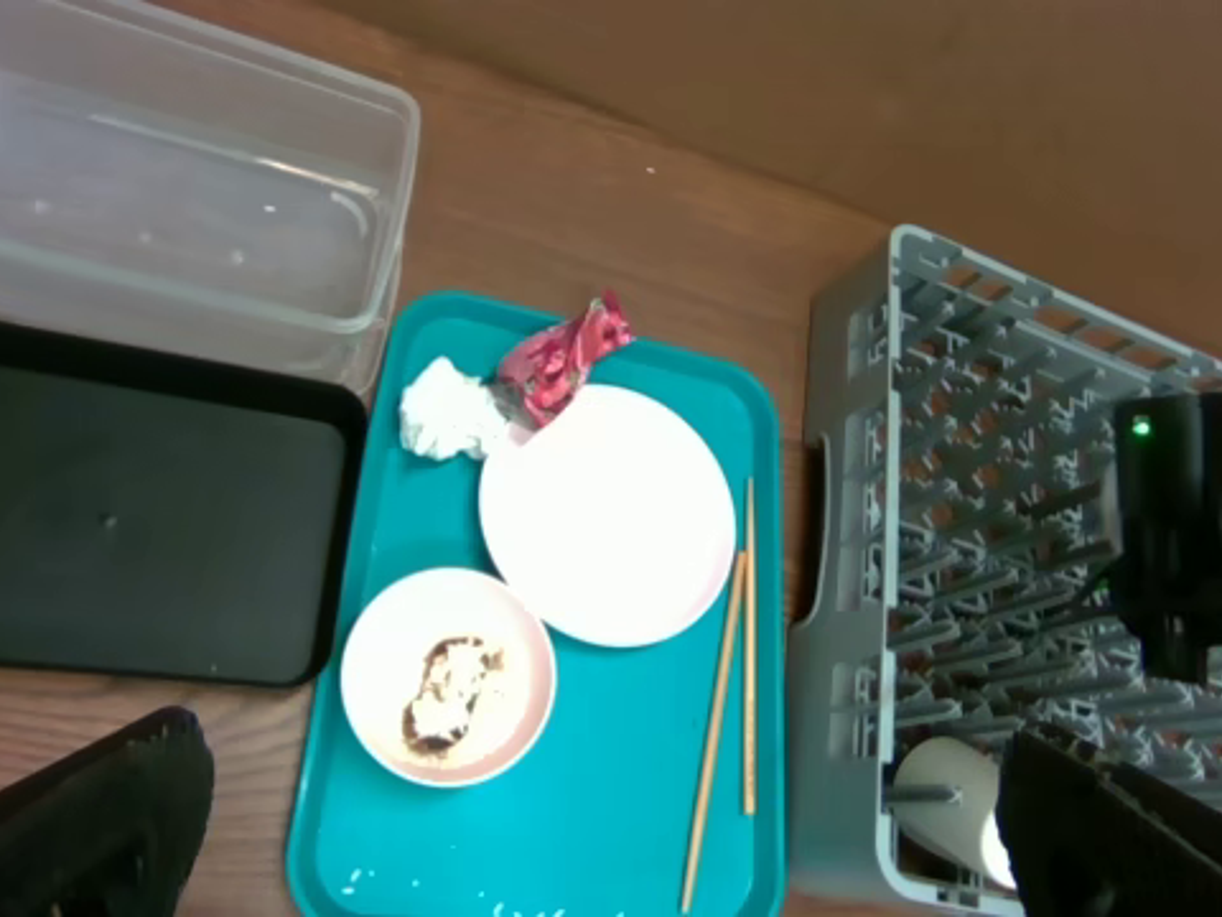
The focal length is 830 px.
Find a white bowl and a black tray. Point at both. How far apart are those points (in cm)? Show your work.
White bowl: at (444, 602), depth: about 49.1 cm
Black tray: at (72, 495), depth: about 46.8 cm
Gap in the image plane: about 21.8 cm
Depth gap = 49.1 - 46.8 = 2.3 cm
Distance = sqrt(gap in the image plane^2 + depth gap^2) = sqrt(21.8^2 + 2.3^2) = 21.9 cm
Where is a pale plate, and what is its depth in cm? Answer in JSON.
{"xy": [609, 508], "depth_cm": 58.7}
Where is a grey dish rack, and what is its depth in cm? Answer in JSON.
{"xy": [976, 368], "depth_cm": 75.0}
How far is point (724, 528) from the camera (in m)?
0.61
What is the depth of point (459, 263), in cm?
62.1
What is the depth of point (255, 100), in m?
0.54
